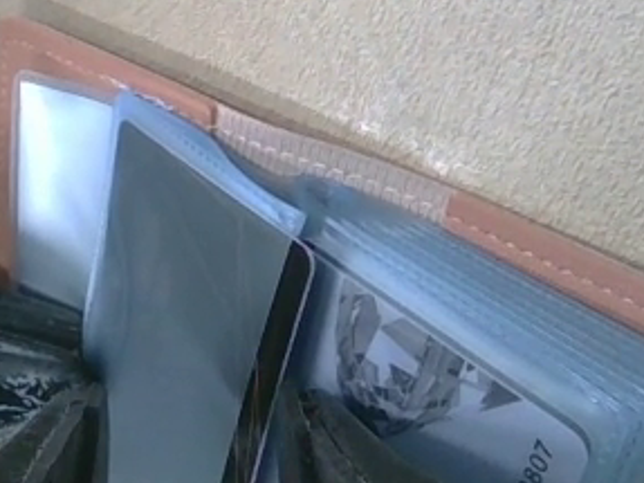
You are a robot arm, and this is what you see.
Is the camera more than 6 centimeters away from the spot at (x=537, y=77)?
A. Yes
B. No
A
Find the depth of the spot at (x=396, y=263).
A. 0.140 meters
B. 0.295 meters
A
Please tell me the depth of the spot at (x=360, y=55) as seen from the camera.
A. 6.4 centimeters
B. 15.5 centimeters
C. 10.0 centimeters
B
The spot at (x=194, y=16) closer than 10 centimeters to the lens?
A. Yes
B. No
B
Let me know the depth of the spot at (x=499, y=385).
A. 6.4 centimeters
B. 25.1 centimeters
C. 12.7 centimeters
C
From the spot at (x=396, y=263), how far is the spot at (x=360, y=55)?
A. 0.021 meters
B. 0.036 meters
B
